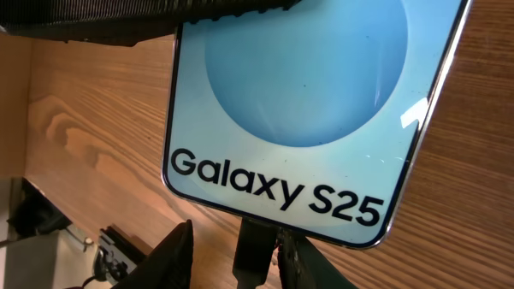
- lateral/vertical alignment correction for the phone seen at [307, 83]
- 0.019 m right, then 0.053 m up
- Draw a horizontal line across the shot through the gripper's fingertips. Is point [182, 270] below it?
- Yes
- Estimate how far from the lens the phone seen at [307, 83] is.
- Approx. 0.074 m
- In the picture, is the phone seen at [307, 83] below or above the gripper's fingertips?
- Above
